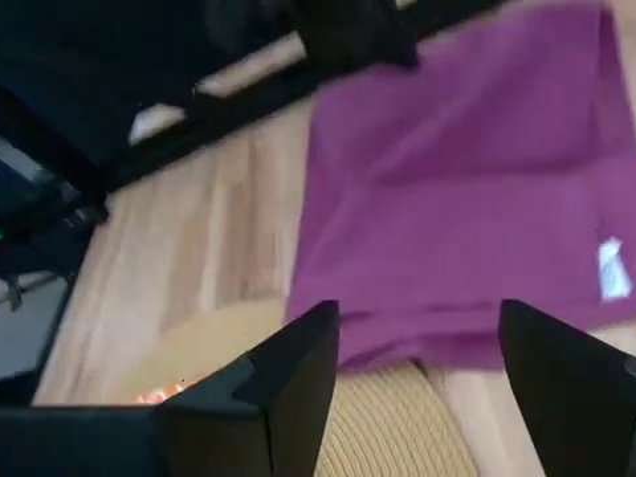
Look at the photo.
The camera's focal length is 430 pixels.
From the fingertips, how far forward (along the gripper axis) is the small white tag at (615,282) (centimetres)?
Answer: The remaining forward travel before the fingers are even with the small white tag at (615,282) is 13.2cm.
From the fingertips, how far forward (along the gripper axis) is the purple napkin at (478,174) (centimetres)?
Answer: The remaining forward travel before the fingers are even with the purple napkin at (478,174) is 23.5cm.
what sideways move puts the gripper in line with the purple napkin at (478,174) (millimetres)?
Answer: To line the gripper up with the purple napkin at (478,174), it needs to move 70mm to the right.
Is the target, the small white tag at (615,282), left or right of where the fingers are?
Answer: Measured against the claw, the small white tag at (615,282) lies right.
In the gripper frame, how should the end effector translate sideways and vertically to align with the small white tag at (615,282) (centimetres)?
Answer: The sideways and vertical offset from the gripper's axis to the small white tag at (615,282) is 13.2cm to the right and 5.7cm down.
